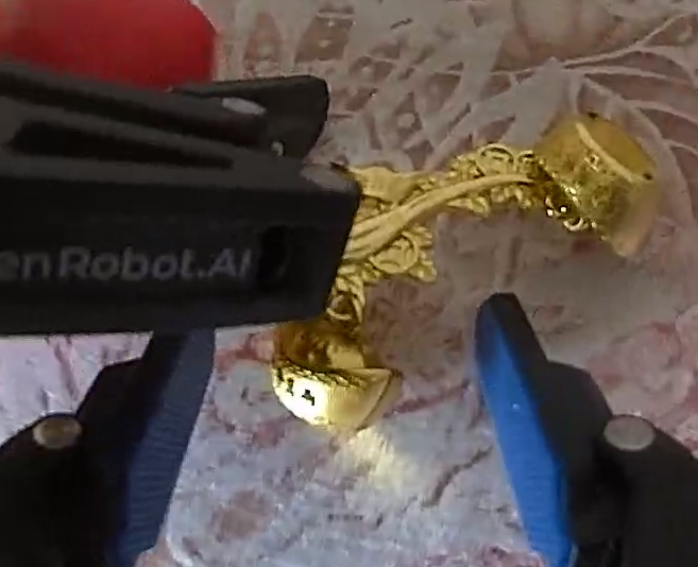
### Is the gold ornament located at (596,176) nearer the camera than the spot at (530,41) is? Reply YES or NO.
YES.

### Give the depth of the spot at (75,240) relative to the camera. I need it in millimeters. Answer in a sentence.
The camera is separated from the spot at (75,240) by 63 mm.

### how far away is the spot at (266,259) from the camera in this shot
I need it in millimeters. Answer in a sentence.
The spot at (266,259) appears at a camera distance of 81 mm.

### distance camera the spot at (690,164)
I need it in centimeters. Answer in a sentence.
From the viewpoint of this photo, the spot at (690,164) is 13.0 cm away.

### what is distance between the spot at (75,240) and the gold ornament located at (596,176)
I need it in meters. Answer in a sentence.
The distance from the spot at (75,240) to the gold ornament located at (596,176) is 0.090 m.

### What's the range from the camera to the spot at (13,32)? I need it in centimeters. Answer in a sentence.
From where the picture was taken, the spot at (13,32) is about 9.6 cm away.

